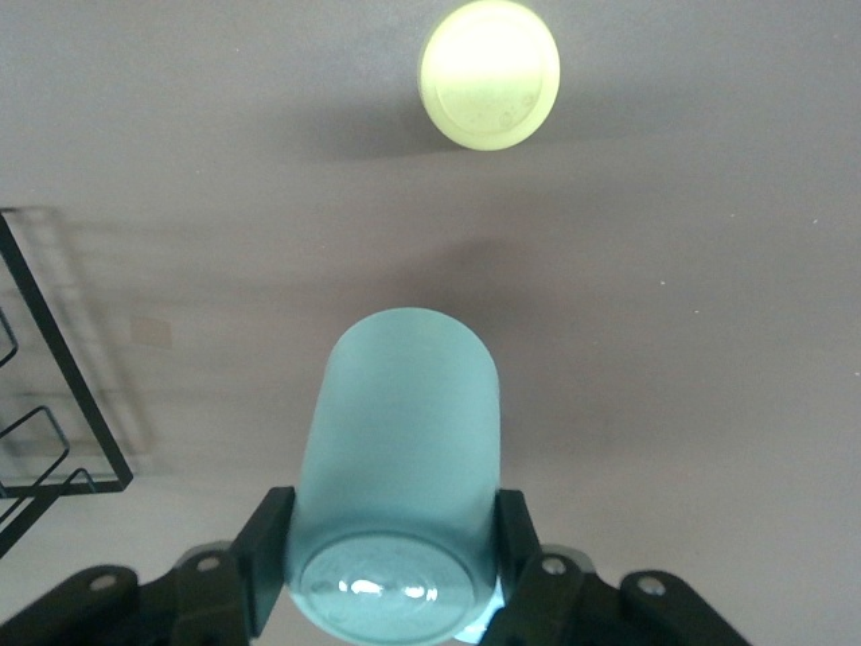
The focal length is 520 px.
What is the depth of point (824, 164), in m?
0.293
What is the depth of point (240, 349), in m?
0.375
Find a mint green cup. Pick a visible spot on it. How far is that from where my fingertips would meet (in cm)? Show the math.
Where the fingertips would meet: at (399, 514), depth ≈ 16.4 cm
Mint green cup: at (390, 561), depth ≈ 12.8 cm
Ahead = object depth - fingertip depth = 12.8 - 16.4 = -3.6 cm
Right of the fingertips ≈ 0.0 cm
Down from the fingertips ≈ -0.1 cm
Straight-line distance = √(ahead² + right² + down²) = √((-3.6)² + 0.0² + (-0.1)²) = 3.6 cm
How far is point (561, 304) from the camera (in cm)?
34.3
